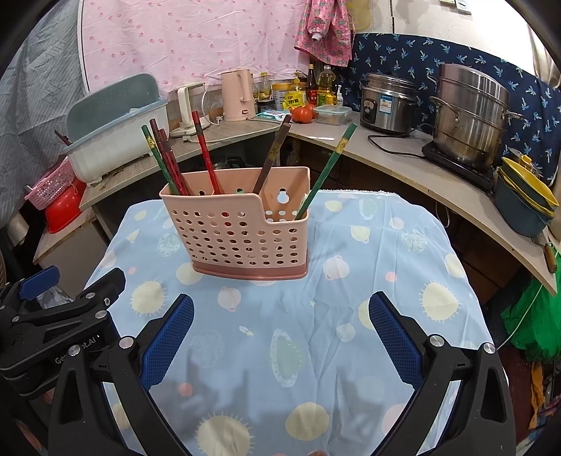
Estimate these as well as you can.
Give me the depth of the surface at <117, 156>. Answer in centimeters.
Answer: 53.2 cm
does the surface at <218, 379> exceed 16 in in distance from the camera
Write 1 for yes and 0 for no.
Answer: 0
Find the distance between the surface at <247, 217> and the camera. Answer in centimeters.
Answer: 24.4 cm
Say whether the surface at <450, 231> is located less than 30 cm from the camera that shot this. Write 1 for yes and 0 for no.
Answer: 0
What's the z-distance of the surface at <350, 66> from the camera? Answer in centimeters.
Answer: 94.3 cm
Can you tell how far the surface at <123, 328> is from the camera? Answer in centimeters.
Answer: 24.9 cm
